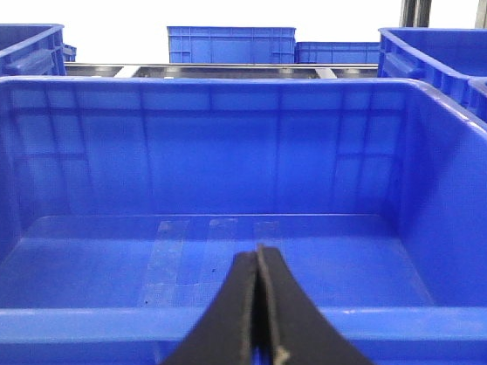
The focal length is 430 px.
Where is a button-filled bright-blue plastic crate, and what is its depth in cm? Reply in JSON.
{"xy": [193, 44], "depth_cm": 141.2}
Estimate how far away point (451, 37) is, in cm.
71.7
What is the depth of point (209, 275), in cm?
40.8
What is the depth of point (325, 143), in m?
0.454
